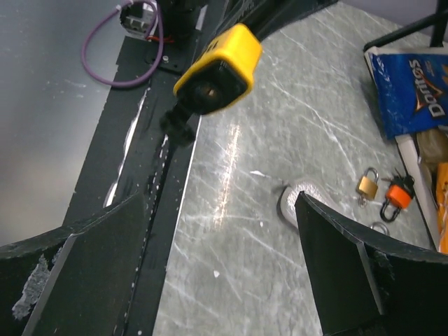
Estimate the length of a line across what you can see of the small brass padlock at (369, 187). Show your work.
True size ≈ 4.1 cm
Opposite edges: (357, 184), (377, 190)
Size in the image = √((377 − 357)² + (190 − 184)²) = 21 px
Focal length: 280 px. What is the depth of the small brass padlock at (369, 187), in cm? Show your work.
Distance from the camera = focal length × true size ÷ size in the image = 280 × 4.1 ÷ 21 = 54.7 cm
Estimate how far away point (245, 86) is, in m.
0.144
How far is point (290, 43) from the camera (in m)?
0.597
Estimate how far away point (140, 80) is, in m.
0.467
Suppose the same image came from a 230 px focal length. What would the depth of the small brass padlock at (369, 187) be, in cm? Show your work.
Distance from the camera = focal length × true size ÷ size in the image = 230 × 4.1 ÷ 21 = 44.9 cm
